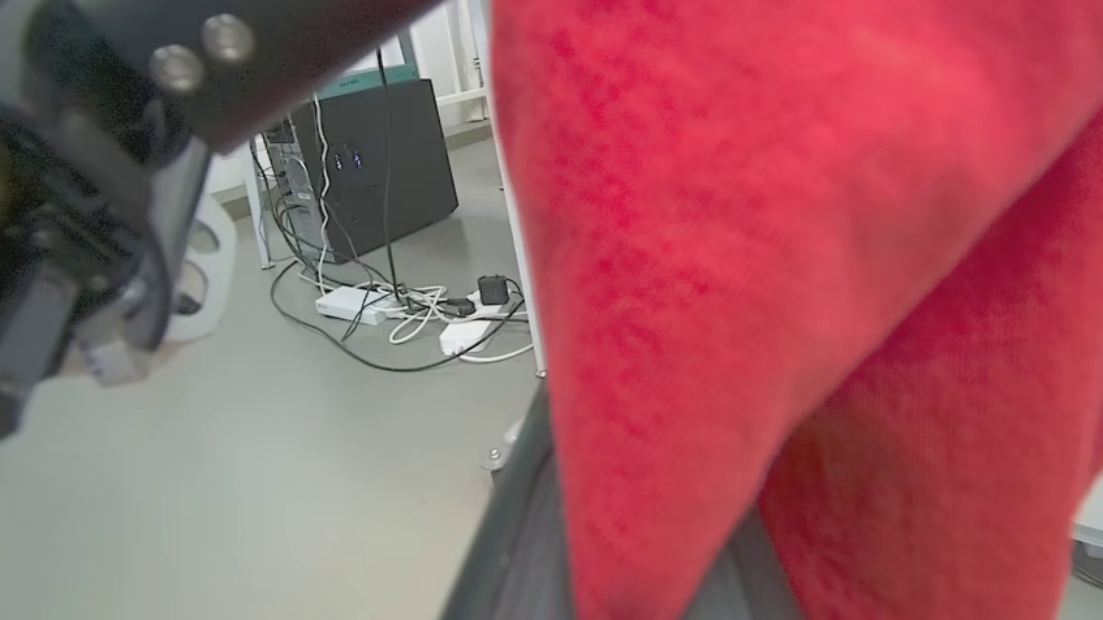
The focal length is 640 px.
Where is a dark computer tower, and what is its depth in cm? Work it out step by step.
Location: (369, 149)
Endpoints: (356, 90), (402, 235)
Apparent span = √((402 − 356)² + (235 − 90)²) = 152 px
True span ≈ 48.1 cm
Distance from the camera = focal length × true span / apparent span = 640 × 48.1 / 152 = 202.5 cm
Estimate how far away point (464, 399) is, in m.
1.13
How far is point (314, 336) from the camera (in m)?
1.44
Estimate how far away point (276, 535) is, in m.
0.86
